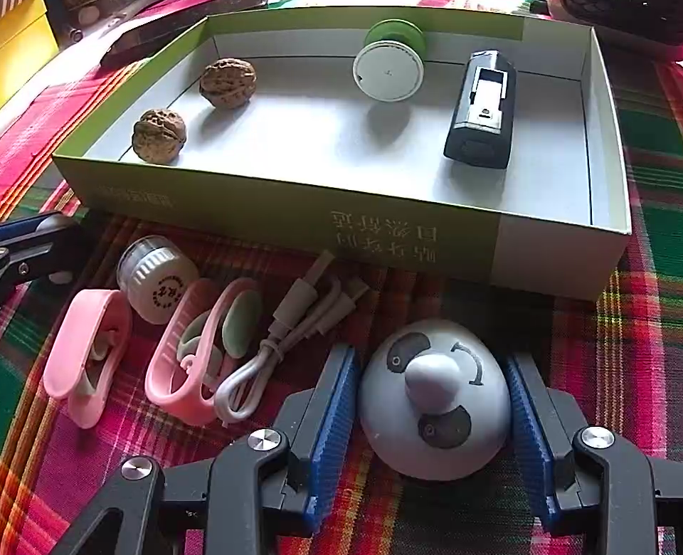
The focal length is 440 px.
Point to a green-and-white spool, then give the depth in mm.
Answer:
(390,65), 186 mm

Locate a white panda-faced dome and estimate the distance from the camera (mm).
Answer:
(433, 399), 97 mm

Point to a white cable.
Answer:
(286, 346)

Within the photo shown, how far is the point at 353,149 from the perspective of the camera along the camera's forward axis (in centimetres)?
18.7

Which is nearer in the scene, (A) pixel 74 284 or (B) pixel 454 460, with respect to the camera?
(B) pixel 454 460

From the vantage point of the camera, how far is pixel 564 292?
126mm

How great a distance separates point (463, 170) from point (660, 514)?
14.4cm

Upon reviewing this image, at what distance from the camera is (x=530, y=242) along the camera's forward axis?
11.2 cm

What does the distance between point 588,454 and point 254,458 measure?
0.063 meters

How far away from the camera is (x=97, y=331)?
0.452 ft

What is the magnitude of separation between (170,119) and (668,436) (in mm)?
240

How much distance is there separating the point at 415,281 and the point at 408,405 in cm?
5.2

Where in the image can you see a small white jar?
(158,278)

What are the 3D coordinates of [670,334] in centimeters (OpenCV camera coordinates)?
(10.6, 2.1, 11.3)

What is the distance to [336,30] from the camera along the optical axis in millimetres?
226

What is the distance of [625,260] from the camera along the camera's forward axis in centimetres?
13.2

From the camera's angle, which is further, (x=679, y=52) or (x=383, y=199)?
(x=679, y=52)

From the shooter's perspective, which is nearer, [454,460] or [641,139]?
[454,460]

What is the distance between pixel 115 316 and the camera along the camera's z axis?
0.144 meters

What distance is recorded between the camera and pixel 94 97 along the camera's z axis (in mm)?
293

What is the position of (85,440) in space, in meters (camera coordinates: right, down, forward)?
(-0.095, 0.059, 0.131)
